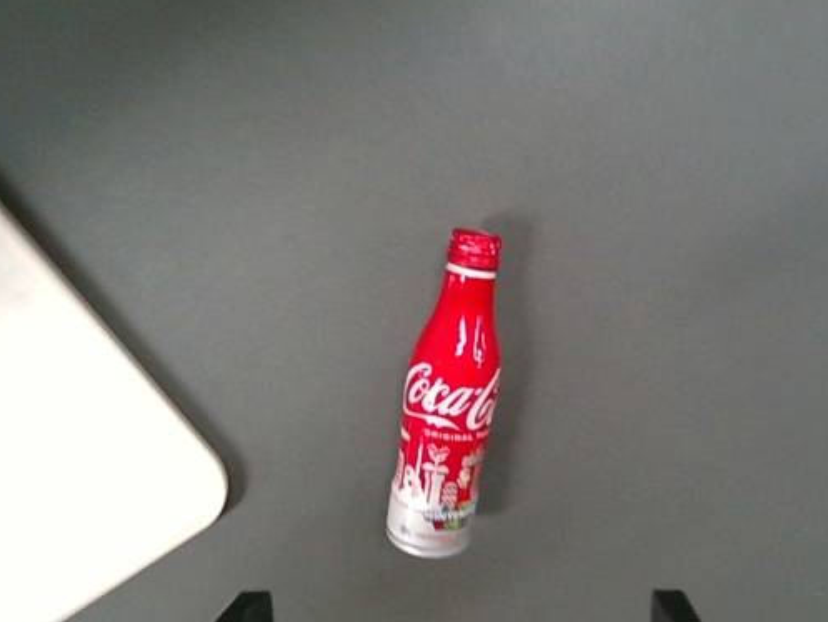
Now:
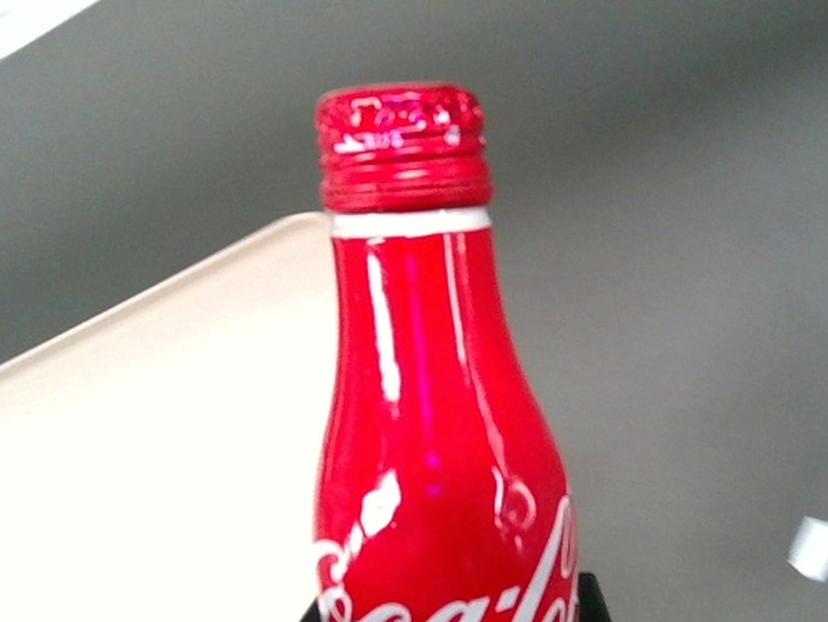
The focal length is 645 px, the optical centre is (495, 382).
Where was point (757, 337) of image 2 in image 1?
[344, 189]
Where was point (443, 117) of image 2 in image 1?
moved
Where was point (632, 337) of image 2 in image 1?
[236, 213]
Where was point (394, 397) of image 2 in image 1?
moved
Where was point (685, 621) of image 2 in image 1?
[362, 455]
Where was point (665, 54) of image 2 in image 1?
out of view
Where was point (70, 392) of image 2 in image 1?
out of view
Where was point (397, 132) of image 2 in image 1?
moved
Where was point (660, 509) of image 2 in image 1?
[310, 363]
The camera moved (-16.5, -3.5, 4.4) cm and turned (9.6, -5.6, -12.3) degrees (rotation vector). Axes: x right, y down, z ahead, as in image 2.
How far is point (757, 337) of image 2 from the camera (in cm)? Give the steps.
Same point in image 1: (344, 189)
Lens distortion: small
With the camera's turn undone = (344, 189) rotated by (-9.6, 5.6, 12.3) degrees = (444, 284)
Parallax in x = 444 - 757 = -313 px
Pixels from centre = 444 - 495 = -51 px
Depth = (focal length * move right - pixels from centre * move ahead) / parallax = (645 * (-16.5) - (-51) * 4.4) / (-313) = (-10642.5 - (-224.4)) / (-313) = -10418.1 / (-313) = 33.3 cm
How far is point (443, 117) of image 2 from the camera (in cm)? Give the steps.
Same point in image 1: it moved, so can't triangulate
Depth ≈ 9.9 cm
